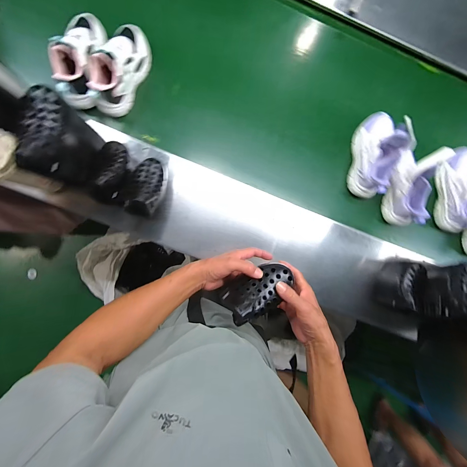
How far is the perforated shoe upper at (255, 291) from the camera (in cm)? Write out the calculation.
Edge pixels: (221, 305), (291, 272)
Real size parallel to the image plane: about 14.1 cm
Size in the image = sqrt((291 - 221)^2 + (305 - 272)^2) = 77 px
Focal length: about 230 px
Depth = focal length * real size / size in the image = 230 * 14.1 / 77 = 42.1 cm
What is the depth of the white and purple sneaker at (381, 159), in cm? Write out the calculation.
Edge pixels: (390, 116), (351, 193)
Real size parallel to the image plane: about 23.7 cm
Size in the image = sqrt((390 - 351)^2 + (193 - 116)^2) = 86 px
Depth = focal length * real size / size in the image = 230 * 23.7 / 86 = 63.4 cm
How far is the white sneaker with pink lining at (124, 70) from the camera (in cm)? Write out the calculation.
Edge pixels: (137, 26), (97, 109)
Real size parallel to the image plane: about 23.5 cm
Size in the image = sqrt((137 - 97)^2 + (109 - 26)^2) = 92 px
Depth = focal length * real size / size in the image = 230 * 23.5 / 92 = 58.8 cm
